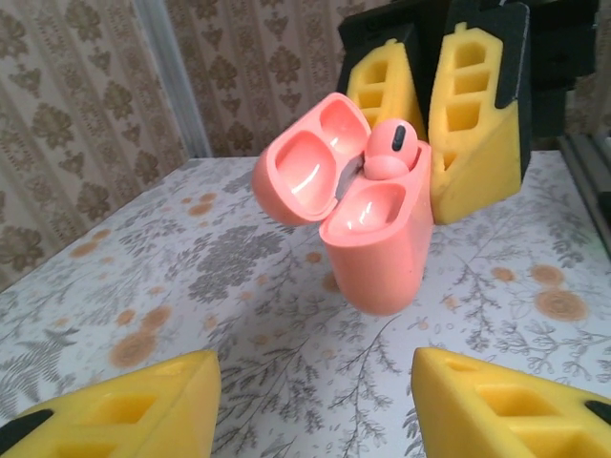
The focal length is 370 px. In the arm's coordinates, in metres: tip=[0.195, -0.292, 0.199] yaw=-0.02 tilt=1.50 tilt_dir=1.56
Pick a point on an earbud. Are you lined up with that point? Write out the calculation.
Earbud: at (389, 148)
Where the gripper would land if it went straight down: below the image
Gap right in the image ≈ 0.029 m
Gap up in the image ≈ 0.040 m
Image right, in the arm's axes = (cos(yaw), sin(yaw)) = (cos(-0.02), sin(-0.02)) = (1.000, -0.020)
Image up, in the arm's axes = (-sin(yaw), cos(yaw)) = (0.020, 1.000)
Move = gap right * image right + gap up * image up = 0.029 * (1.000, -0.020) + 0.040 * (0.020, 1.000) = (0.030, 0.039) m
New position = tip + move = (0.195, -0.292) + (0.030, 0.039) = (0.225, -0.253) m
Distance to move = sqrt(0.030^2 + 0.039^2) = 0.049 m
Lined up (within 0.02 m)? 0.049 >= 0.02, so no
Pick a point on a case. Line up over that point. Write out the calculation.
Case: at (377, 239)
Where the gripper would land if it went straight down: below the image
Gap right in the image ≈ 0.019 m
Gap up in the image ≈ 0.005 m
Image right, in the arm's axes = (cos(yaw), sin(yaw)) = (cos(-0.02), sin(-0.02)) = (1.000, -0.020)
Image up, in the arm's axes = (-sin(yaw), cos(yaw)) = (0.020, 1.000)
Move = gap right * image right + gap up * image up = 0.019 * (1.000, -0.020) + 0.005 * (0.020, 1.000) = (0.019, 0.005) m
New position = tip + move = (0.195, -0.292) + (0.019, 0.005) = (0.214, -0.287) m
Distance to move = sqrt(0.019^2 + 0.005^2) = 0.01965 m
Lined up before the move (within 0.02 m)? 0.01965 < 0.02, so yes
